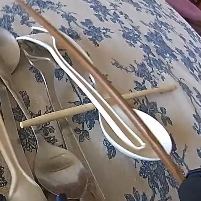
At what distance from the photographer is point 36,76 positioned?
0.626ft

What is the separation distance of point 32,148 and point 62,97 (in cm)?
5.4

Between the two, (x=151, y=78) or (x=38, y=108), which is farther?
(x=151, y=78)

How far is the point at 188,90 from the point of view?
11.45 inches

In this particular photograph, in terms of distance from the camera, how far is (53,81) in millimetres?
191

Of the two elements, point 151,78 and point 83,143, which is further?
point 151,78

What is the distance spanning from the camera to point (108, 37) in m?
0.28

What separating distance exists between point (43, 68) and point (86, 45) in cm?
7.8

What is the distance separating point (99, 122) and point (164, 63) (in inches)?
6.29

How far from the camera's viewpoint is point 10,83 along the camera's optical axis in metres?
0.17

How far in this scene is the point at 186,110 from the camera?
0.26 metres

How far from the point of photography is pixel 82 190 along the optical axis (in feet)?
0.42

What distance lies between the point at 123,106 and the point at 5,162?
9.7 centimetres

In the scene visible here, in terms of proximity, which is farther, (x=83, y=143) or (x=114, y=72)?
(x=114, y=72)

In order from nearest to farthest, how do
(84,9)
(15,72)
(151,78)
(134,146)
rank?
(134,146)
(15,72)
(151,78)
(84,9)

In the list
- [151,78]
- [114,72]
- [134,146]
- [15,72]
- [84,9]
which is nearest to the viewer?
[134,146]

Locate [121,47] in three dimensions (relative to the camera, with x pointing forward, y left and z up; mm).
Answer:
(281, -28, 64)

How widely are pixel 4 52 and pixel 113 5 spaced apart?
0.24 meters

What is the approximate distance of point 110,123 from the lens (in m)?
0.17

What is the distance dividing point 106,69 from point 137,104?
0.154ft

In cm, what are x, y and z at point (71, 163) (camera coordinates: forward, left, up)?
(13.7, 1.7, -3.8)

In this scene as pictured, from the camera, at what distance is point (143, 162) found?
18.4 cm

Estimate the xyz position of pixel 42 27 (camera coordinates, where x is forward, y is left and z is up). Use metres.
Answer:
(0.240, 0.058, 0.080)
